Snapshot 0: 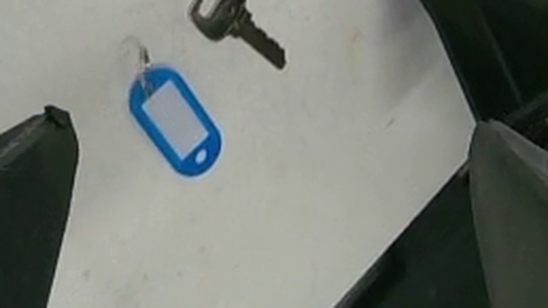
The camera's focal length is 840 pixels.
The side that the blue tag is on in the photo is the left.
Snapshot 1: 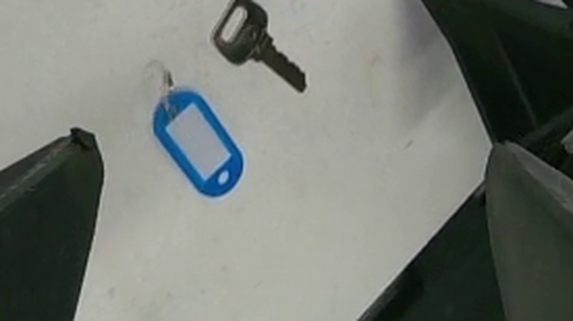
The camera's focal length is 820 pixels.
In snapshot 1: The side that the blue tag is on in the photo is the left.
